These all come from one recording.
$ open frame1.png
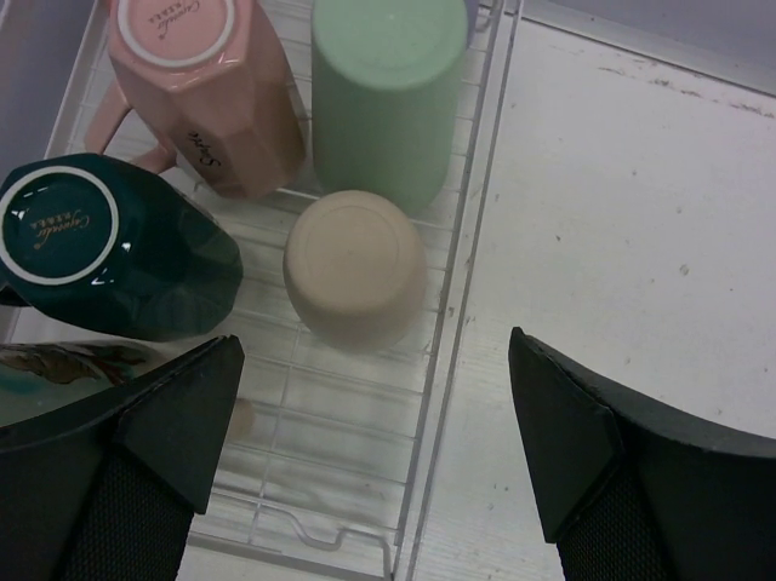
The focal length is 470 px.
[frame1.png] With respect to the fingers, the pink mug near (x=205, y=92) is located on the left.
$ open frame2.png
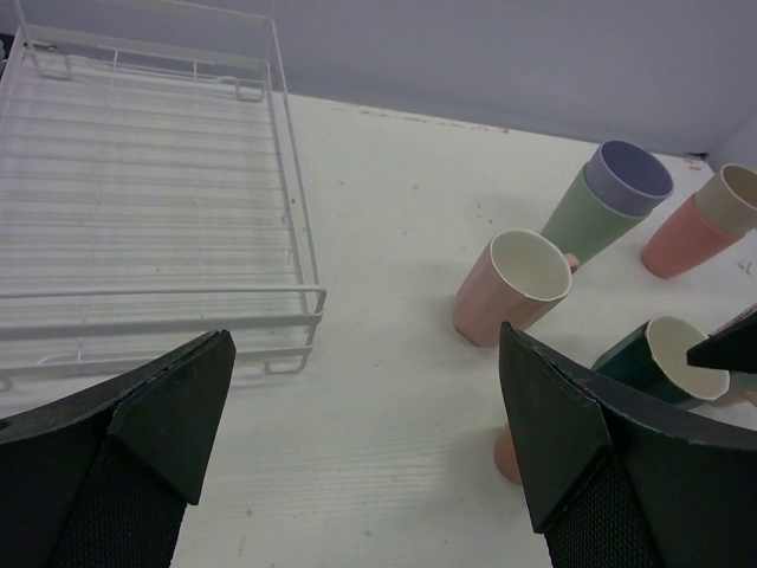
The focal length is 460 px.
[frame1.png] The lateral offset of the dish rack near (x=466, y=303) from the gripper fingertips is 59 millimetres right.
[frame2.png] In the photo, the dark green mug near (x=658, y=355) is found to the right of the gripper.
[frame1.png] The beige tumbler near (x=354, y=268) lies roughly 51 millimetres from the fingertips.
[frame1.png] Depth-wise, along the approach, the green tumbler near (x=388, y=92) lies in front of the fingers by 91 millimetres.
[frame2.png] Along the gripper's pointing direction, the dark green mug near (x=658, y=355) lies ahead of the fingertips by 143 millimetres.
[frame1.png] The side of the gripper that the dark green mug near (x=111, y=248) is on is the left.
